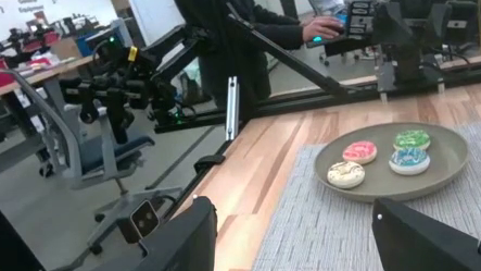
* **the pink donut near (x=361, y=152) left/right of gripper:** Right.
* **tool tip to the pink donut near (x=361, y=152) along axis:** 37.7 cm.
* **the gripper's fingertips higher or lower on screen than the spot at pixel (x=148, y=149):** Lower.
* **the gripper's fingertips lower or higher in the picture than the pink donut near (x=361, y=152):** Lower.
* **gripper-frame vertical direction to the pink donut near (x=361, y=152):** Down.
